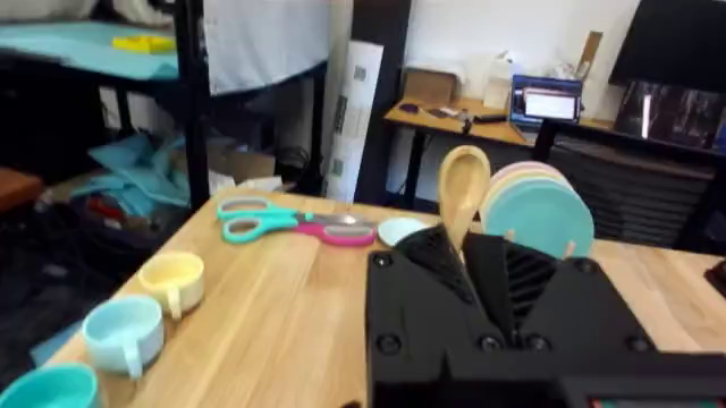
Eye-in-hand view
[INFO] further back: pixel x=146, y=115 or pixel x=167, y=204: pixel x=146, y=115
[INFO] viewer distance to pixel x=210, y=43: 117 cm
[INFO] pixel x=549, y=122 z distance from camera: 102 cm
